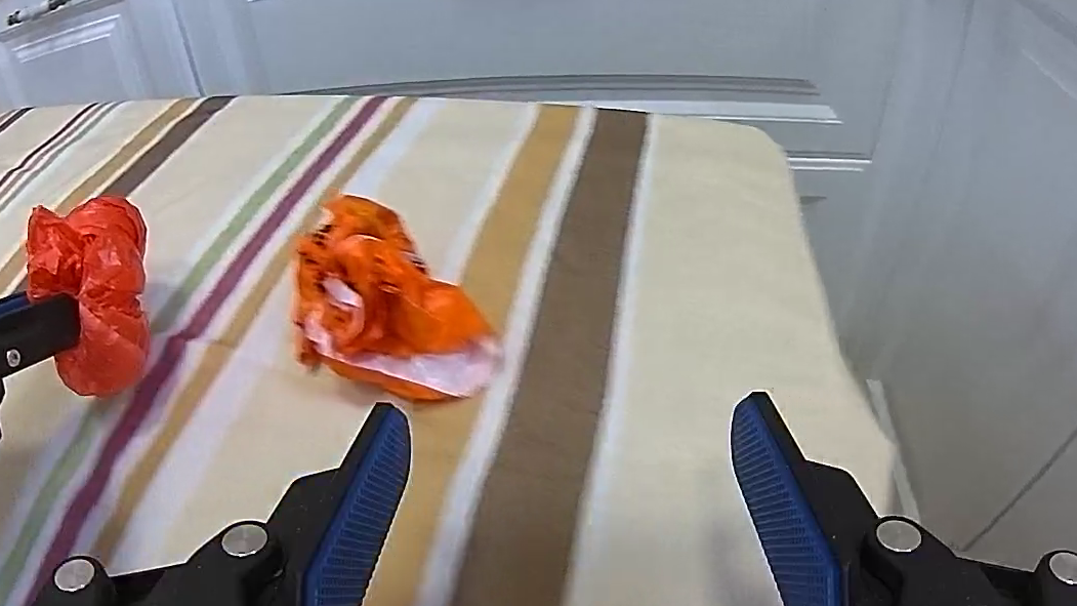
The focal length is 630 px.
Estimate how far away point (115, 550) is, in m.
0.145
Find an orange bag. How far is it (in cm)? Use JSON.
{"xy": [369, 314], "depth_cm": 18.0}
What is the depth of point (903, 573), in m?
0.065
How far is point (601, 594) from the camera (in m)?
0.145
